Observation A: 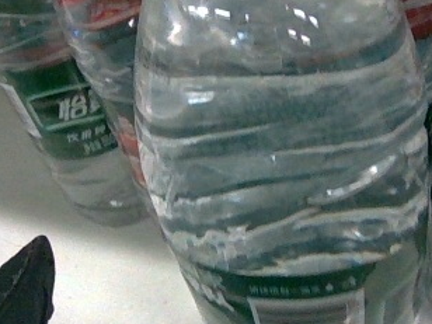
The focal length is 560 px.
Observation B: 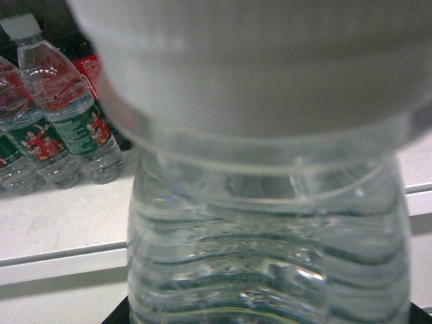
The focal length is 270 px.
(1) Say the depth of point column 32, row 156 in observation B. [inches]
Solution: Point column 32, row 156 in observation B sits about 14.2 inches away.
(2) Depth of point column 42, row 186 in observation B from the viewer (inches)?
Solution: About 16.9 inches.
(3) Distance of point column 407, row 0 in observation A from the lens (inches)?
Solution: 5.4 inches, roughly.
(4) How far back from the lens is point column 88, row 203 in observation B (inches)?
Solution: Estimated at 15.5 inches.
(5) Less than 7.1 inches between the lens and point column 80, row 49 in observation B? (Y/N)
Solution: N.
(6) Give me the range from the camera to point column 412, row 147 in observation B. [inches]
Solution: Roughly 14.2 inches.
